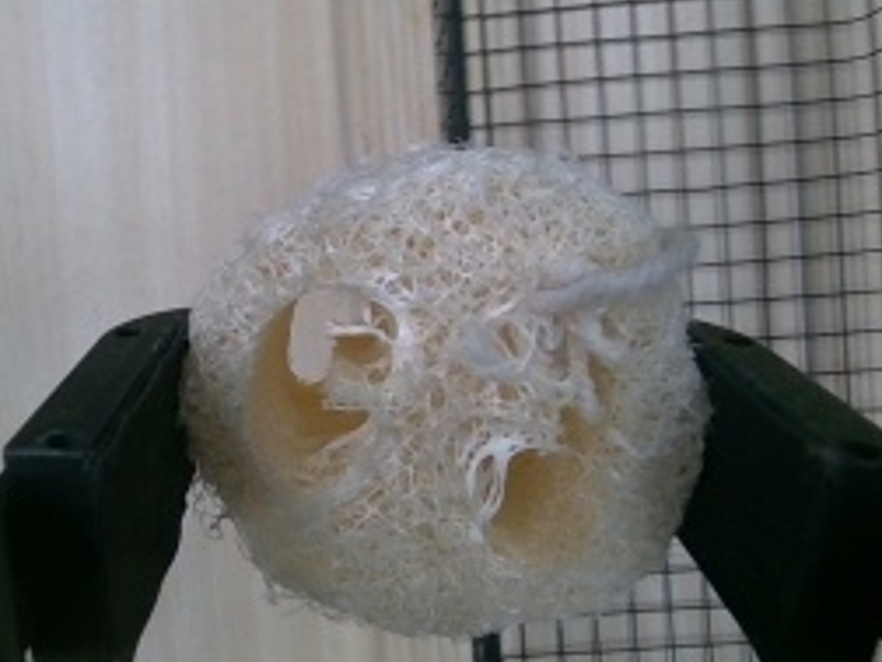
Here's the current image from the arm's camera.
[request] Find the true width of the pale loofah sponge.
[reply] 54 mm
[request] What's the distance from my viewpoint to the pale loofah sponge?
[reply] 71 mm
